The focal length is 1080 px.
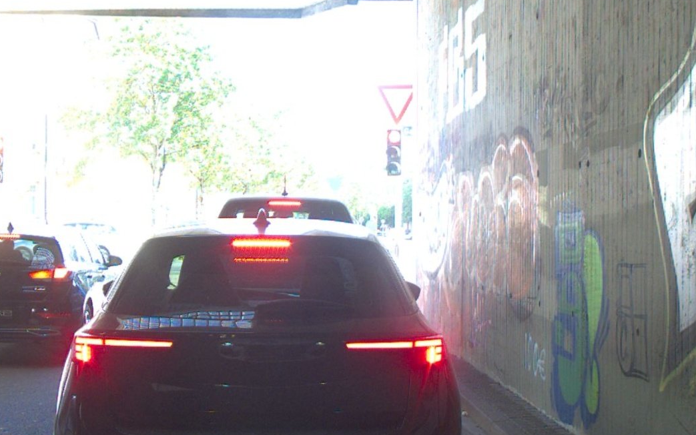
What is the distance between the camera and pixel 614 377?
6942 mm

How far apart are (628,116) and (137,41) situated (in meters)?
49.3

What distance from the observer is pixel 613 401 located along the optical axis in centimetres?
699

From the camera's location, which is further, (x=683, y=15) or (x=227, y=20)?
(x=227, y=20)

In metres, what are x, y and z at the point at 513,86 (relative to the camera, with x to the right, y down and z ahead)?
(1.49, -1.13, 9.77)

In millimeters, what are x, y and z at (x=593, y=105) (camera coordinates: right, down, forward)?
(1660, -724, 7351)

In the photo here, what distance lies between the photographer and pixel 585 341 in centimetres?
752

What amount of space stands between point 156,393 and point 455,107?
900 centimetres

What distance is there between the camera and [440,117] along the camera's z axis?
45.5 feet

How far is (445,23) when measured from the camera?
1352 centimetres

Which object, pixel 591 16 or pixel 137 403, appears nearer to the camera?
pixel 137 403

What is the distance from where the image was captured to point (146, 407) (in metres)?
4.26

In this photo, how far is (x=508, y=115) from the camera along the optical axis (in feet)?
32.8

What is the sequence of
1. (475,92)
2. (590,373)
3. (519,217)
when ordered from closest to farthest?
(590,373), (519,217), (475,92)

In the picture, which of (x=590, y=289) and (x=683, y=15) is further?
(x=590, y=289)

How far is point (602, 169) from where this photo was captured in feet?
23.8

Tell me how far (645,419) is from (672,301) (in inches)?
31.6

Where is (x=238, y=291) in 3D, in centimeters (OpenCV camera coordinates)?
(-58, 37, 566)

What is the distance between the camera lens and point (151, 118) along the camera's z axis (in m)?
55.0

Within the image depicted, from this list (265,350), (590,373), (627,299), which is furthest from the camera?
(590,373)

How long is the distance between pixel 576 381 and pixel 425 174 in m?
7.52

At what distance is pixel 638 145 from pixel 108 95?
55388 millimetres

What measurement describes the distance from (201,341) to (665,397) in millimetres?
3022
